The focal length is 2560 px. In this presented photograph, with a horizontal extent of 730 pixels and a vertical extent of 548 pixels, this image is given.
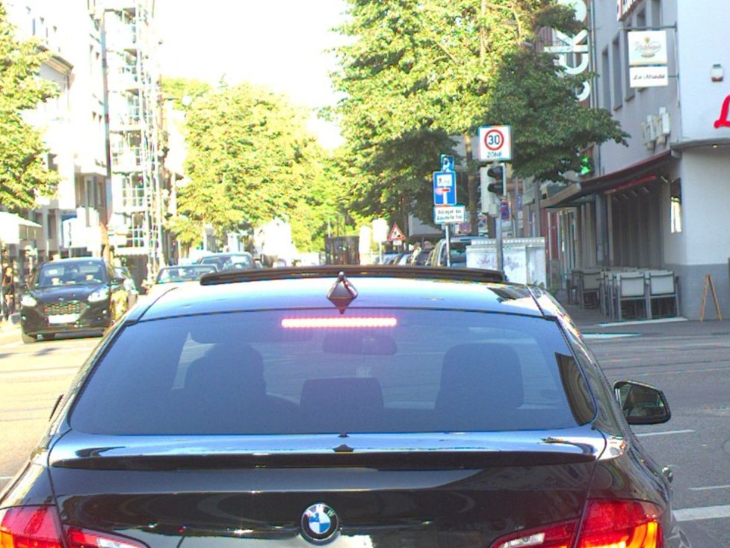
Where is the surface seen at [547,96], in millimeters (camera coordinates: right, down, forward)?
(3563, -3435, 49933)

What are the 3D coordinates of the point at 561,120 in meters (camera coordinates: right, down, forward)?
(3.82, -2.96, 49.75)

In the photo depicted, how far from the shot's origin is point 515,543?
576 centimetres

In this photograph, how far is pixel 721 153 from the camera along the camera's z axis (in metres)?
46.6

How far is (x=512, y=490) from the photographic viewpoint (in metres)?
5.73

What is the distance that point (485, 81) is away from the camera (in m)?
50.2

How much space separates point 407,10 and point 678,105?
5.88m

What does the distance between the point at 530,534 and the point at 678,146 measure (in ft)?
153

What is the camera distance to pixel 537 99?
49.6 meters

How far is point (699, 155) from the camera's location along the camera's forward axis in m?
46.8

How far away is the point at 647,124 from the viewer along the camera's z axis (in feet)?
194

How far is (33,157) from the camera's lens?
2589 inches

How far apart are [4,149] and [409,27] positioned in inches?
753

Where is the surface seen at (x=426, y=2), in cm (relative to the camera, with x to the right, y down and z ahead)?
(119, -523, 4975)

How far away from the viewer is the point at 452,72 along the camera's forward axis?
50.6 metres

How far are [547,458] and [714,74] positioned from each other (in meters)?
41.6
